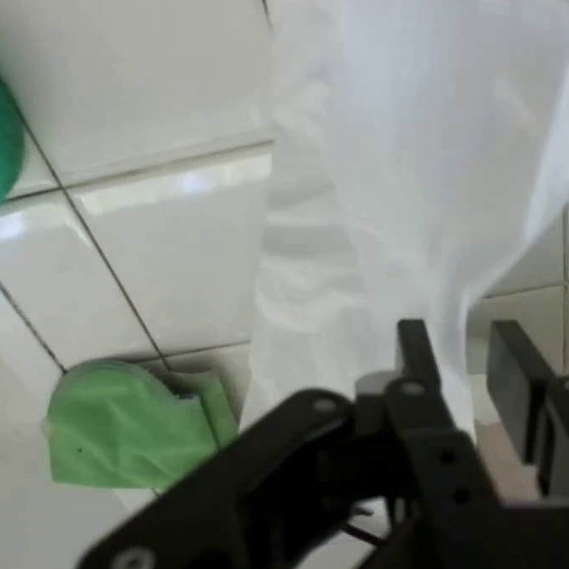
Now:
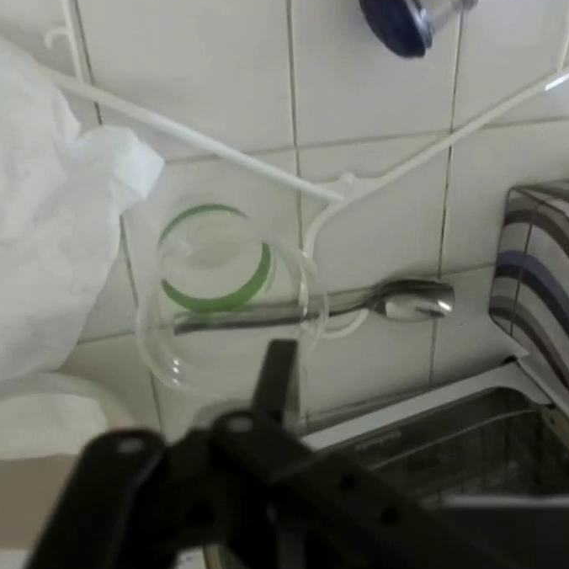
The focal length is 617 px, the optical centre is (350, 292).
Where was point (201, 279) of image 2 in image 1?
out of view
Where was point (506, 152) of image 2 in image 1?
out of view
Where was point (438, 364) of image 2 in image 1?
out of view
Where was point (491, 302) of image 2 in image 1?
out of view
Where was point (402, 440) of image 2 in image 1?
out of view
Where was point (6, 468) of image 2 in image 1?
hidden
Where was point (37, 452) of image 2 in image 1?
hidden
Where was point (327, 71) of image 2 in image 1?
out of view
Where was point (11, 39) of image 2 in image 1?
out of view
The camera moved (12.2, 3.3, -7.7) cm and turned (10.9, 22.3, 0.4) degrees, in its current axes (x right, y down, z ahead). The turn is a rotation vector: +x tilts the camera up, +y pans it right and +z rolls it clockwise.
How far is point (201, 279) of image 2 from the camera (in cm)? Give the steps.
Match in image 1: out of view, so can't triangulate
Depth by eye ≈ 38.9 cm
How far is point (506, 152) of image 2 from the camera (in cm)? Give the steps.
Match in image 1: out of view, so can't triangulate
Depth by eye ≈ 44.9 cm
